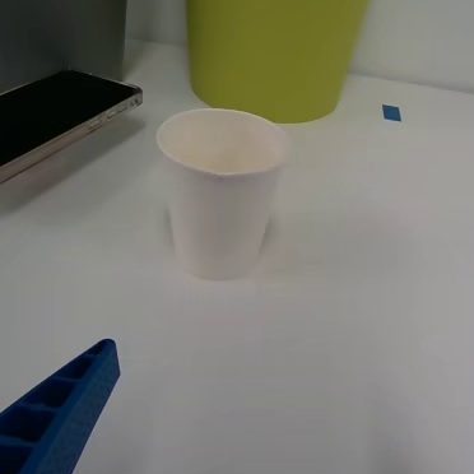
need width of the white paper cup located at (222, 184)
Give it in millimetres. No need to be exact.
56mm
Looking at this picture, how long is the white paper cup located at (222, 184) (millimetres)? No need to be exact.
100mm
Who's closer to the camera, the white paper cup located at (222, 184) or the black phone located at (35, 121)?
the white paper cup
